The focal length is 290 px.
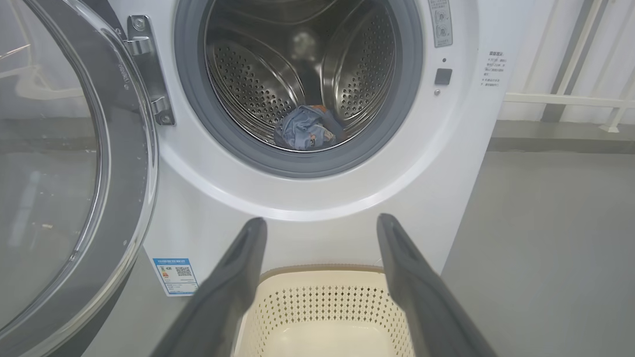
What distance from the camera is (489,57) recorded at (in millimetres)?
357

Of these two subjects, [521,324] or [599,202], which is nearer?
[521,324]

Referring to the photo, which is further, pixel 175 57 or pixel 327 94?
pixel 327 94

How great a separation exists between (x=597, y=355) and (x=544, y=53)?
1.196 m

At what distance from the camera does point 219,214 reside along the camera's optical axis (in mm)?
465

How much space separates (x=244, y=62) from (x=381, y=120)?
0.348 metres

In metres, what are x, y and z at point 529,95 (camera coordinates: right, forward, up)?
(0.957, 1.208, 0.374)

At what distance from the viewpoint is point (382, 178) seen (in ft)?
1.519

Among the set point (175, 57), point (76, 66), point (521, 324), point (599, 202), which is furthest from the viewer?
point (599, 202)

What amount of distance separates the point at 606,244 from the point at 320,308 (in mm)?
781

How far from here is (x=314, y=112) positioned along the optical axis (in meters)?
0.563

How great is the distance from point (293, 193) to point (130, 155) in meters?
0.249

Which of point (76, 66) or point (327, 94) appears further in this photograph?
point (327, 94)

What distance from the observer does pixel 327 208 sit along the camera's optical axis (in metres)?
0.488

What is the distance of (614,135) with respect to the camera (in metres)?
1.190

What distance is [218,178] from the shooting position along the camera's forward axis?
45.0 cm

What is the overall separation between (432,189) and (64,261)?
1.528 ft

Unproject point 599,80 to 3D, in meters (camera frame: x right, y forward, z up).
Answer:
(1.310, 1.196, 0.456)

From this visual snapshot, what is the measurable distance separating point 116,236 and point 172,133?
18.7 centimetres

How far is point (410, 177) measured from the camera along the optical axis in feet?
1.474

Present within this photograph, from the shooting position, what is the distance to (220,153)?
0.430 meters

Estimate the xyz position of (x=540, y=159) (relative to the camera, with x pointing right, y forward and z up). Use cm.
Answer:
(91.0, 109.2, 7.5)

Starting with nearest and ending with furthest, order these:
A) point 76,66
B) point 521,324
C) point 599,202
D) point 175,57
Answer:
point 76,66 < point 175,57 < point 521,324 < point 599,202
